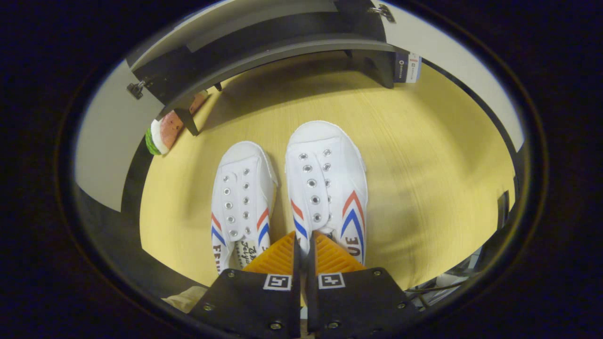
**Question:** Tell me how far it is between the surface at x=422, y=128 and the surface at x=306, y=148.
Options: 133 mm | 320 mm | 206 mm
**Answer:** 206 mm

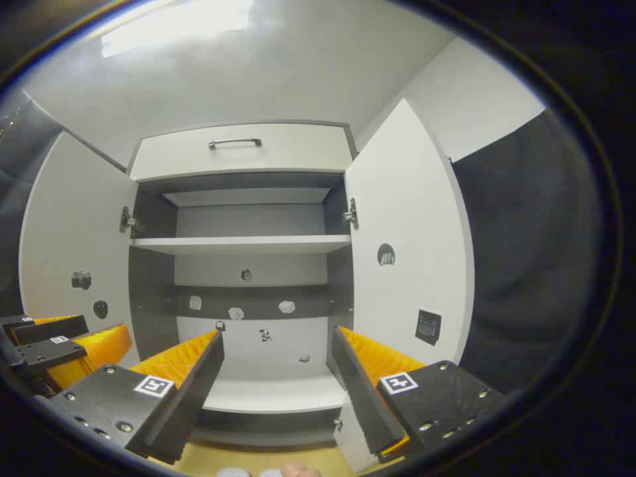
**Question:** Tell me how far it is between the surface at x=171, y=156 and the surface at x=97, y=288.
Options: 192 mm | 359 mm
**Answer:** 359 mm

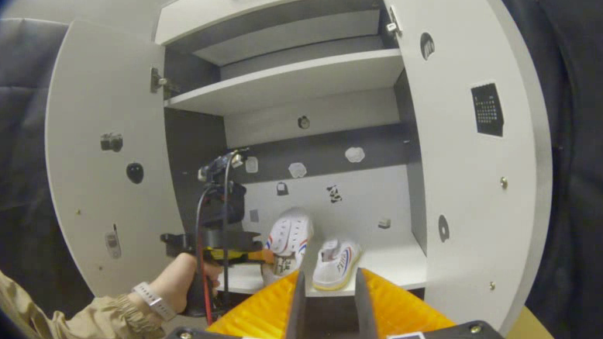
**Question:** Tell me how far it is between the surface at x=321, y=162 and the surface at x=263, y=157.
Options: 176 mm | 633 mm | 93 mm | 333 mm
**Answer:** 176 mm

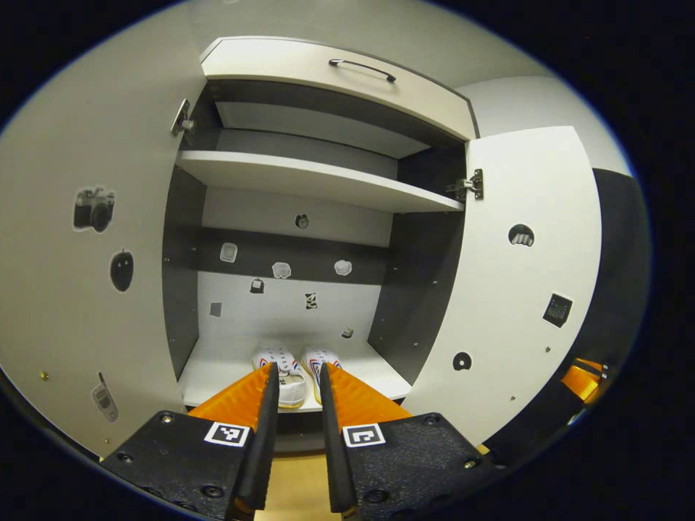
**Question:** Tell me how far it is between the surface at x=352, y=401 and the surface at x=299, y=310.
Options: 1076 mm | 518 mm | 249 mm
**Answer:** 518 mm

